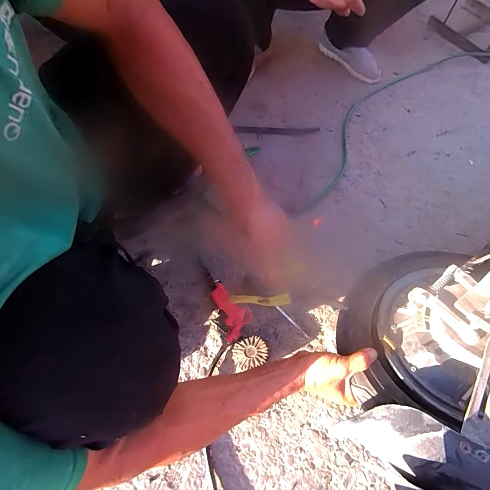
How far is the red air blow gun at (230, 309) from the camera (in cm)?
59.5
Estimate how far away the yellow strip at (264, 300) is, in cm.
42.8
